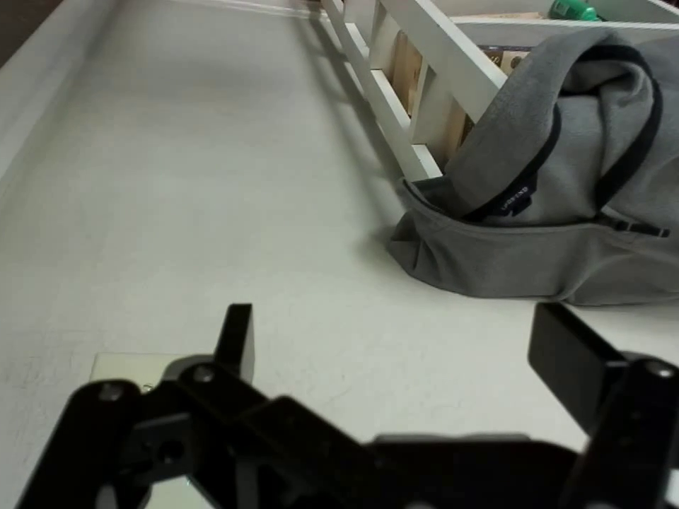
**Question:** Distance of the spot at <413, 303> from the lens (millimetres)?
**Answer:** 486 millimetres

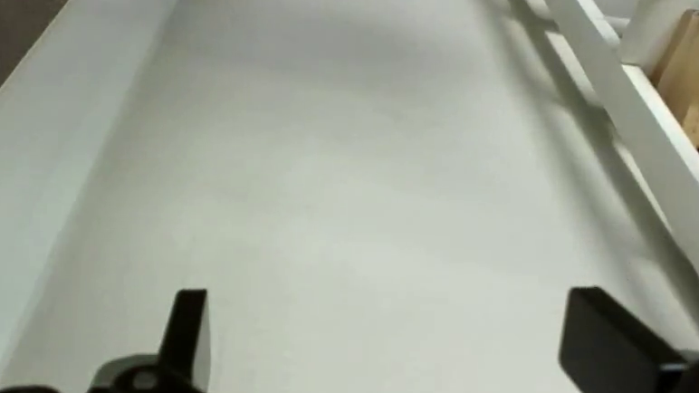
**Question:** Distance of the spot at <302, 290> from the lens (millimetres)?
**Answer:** 404 millimetres

